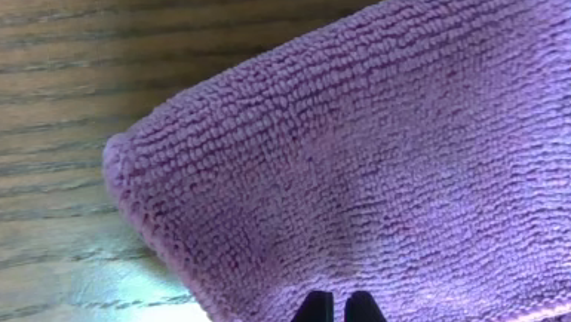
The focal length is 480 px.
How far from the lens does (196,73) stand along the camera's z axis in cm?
10.5

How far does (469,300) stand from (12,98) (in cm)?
10.3

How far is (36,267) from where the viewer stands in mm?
113

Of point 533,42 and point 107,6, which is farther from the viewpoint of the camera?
point 107,6

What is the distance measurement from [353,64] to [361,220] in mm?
28

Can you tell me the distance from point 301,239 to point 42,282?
6.4cm

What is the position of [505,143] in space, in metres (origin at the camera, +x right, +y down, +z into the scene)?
(0.041, -0.003, 0.085)

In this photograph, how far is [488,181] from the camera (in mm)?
87

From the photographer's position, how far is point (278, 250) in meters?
0.088

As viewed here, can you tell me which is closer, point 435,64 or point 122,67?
point 435,64

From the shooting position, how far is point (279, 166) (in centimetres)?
8.3

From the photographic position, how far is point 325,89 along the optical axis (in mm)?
81

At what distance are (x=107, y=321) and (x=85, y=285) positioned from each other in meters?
0.010

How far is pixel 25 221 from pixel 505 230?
101 mm

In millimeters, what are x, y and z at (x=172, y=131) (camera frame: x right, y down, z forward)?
(-18, -5, 82)

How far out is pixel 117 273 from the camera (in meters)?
0.115

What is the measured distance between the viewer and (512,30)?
7.9cm

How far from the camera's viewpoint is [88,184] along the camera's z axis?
110 mm

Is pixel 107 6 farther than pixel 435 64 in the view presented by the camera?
Yes

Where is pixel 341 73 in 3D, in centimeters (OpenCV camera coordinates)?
(1.0, -1.5, 8.0)

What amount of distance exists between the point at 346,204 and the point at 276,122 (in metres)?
0.020
